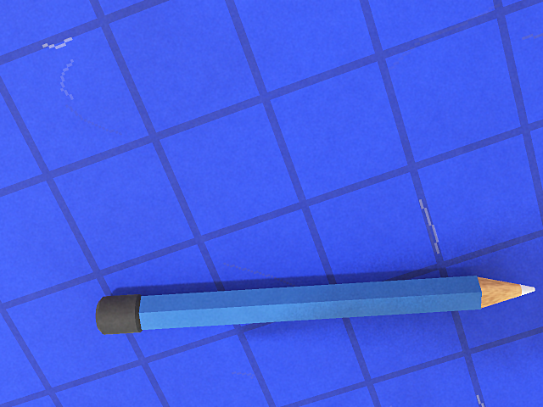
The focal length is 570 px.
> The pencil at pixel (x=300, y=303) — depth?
14.1 centimeters
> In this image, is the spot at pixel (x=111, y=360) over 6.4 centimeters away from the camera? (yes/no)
yes
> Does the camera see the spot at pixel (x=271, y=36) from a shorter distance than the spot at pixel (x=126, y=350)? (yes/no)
yes
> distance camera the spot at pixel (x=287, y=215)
14.3 centimeters
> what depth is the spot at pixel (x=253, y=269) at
14.8 centimeters
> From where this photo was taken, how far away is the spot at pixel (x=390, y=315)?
15.2 centimeters
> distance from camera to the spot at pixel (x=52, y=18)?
12.8 centimeters
